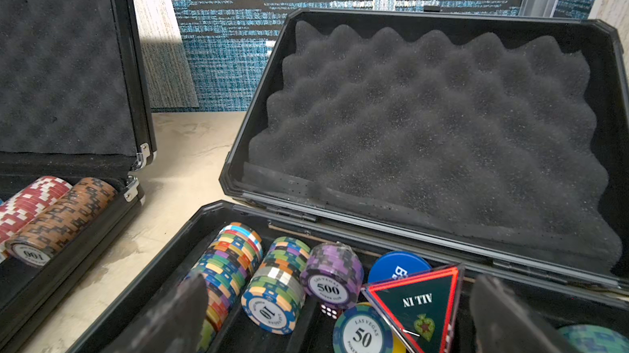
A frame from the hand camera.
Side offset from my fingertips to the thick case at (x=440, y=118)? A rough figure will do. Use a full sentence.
Lining my fingers up with the thick case at (x=440, y=118) takes a sideways move of 10 centimetres to the right.
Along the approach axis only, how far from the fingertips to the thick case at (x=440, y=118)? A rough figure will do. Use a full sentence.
To be level with the thick case at (x=440, y=118), the gripper must still advance 19 centimetres.
